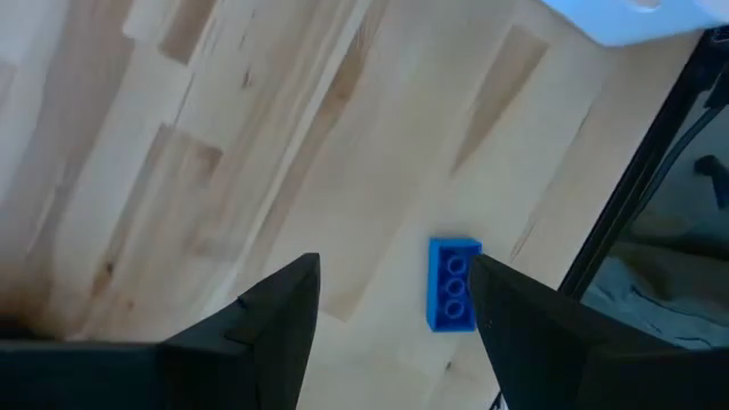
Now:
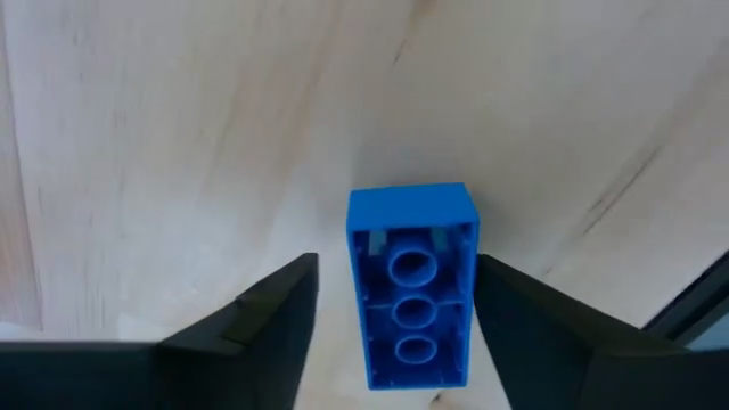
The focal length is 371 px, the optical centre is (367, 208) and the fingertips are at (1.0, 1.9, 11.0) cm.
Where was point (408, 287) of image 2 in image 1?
[454, 274]
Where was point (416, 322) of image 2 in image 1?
[456, 293]
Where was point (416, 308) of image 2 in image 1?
[455, 285]
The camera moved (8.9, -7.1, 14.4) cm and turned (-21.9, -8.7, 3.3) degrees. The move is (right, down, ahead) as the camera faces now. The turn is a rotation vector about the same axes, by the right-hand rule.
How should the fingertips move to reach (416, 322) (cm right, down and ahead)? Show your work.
Match in image 1: (456, 293)
Lens distortion: small
Corrected for the turn = (456, 293) rotated by (21.9, 8.7, -3.3) degrees = (518, 143)
Parallax in y = 143 - 322 = -179 px
Pixels from centre = 143 - 208 = -65 px
Depth = (focal length * move down - pixels from centre * move ahead) / parallax = (371 * (-7.1) - (-65) * 14.4) / (-179) = (-2634.1 - (-936)) / (-179) = -1698.1 / (-179) = 9.5 cm
Right of the camera = (x - centre x) * depth / focal length = (416 - 367) * 9.5 / 371 = 1.3 cm
Down from the camera = (y - centre y) * depth / focal length = (322 - 208) * 9.5 / 371 = 2.9 cm
From the fingertips = (right, down, depth) - fingertips = (1.3, 2.9, 9.5) - (1.0, 1.9, 11.0) = (0.3, 1.0, -1.5) cm
Would the fingertips close on that exact spot? yes
